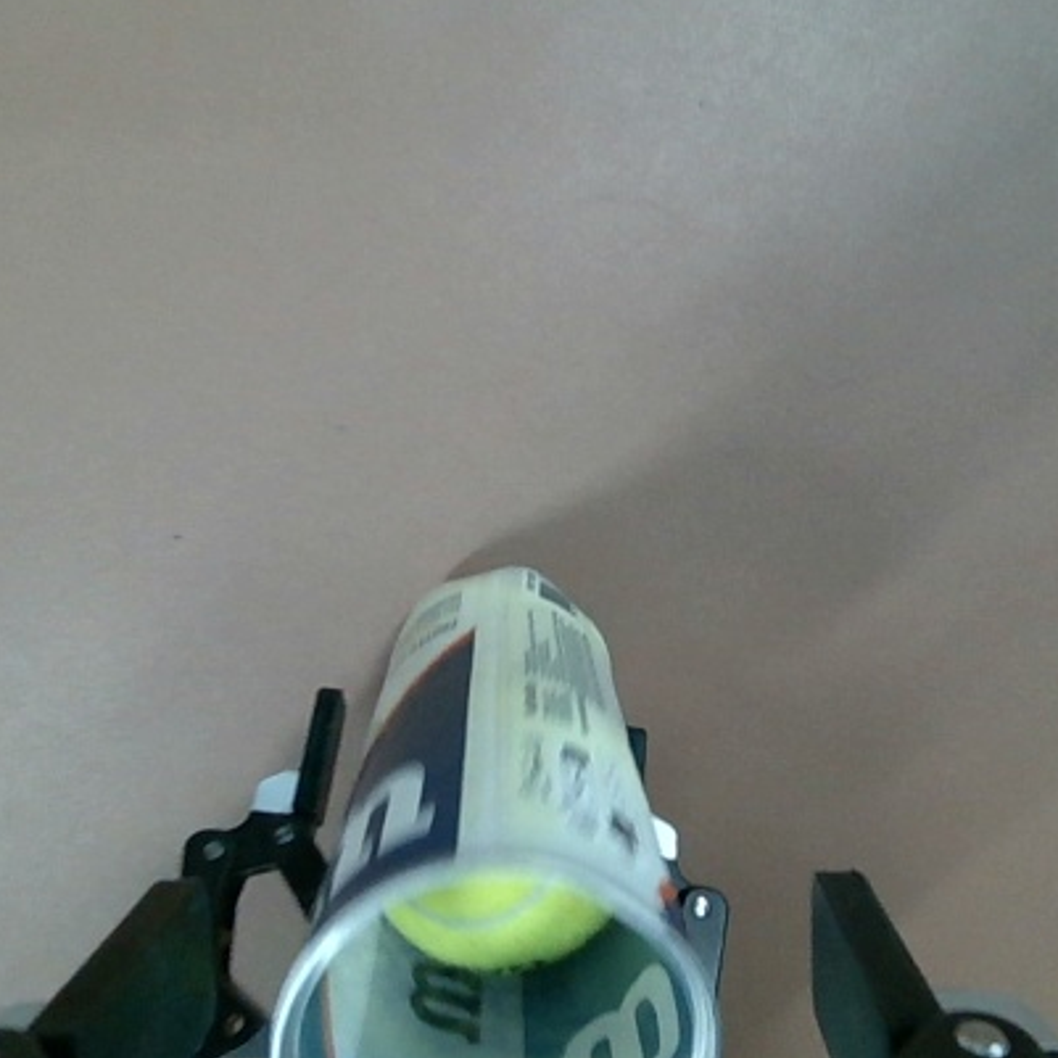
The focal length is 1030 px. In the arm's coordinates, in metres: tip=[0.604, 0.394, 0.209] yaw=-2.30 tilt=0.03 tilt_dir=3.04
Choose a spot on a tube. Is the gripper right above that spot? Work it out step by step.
Tube: at (497, 729)
Spot straight below the gripper: (524, 760)
Offset right in the picture ≈ -0.006 m
Offset up in the picture ≈ 0.001 m
Picture right, in the arm's axes = (cos(yaw), sin(yaw)) = (cos(-2.30), sin(-2.30)) = (-0.666, -0.746)
Picture up, in the arm's axes = (-sin(yaw), cos(yaw)) = (0.746, -0.666)
Move = offset right * picture right + offset up * picture up = -0.006 * (-0.666, -0.746) + 0.001 * (0.746, -0.666) = (0.005, 0.004) m
Target = tip + move = (0.604, 0.394) + (0.005, 0.004) = (0.609, 0.398) m
Length of the move = sqrt(0.005^2 + 0.004^2) = 0.006 m
Lined up (within 0.02 m)? 0.006 < 0.02, so yes
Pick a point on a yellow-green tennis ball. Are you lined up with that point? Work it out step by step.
Yellow-green tennis ball: at (497, 919)
Spot straight below the gripper: (524, 760)
Offset right in the picture ≈ -0.008 m
Offset up in the picture ≈ -0.050 m
Picture right, in the arm's axes = (cos(yaw), sin(yaw)) = (cos(-2.30), sin(-2.30)) = (-0.666, -0.746)
Picture up, in the arm's axes = (-sin(yaw), cos(yaw)) = (0.746, -0.666)
Move = offset right * picture right + offset up * picture up = -0.008 * (-0.666, -0.746) + (-0.050) * (0.746, -0.666) = (-0.032, 0.039) m
Target = tip + move = (0.604, 0.394) + (-0.032, 0.039) = (0.572, 0.433) m
Length of the move = sqrt((-0.032)^2 + 0.039^2) = 0.050 m
Lined up (within 0.02 m)? 0.050 >= 0.02, so no
